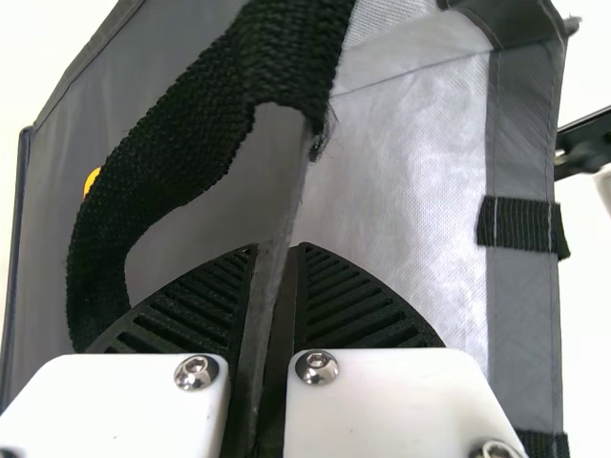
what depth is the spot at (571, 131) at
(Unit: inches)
11.5 in.

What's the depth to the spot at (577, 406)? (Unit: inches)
15.4 in.

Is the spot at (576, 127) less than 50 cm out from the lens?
Yes.

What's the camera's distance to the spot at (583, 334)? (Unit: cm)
35.9 cm.

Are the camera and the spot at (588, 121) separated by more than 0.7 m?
No.

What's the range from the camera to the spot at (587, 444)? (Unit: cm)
39.9 cm.

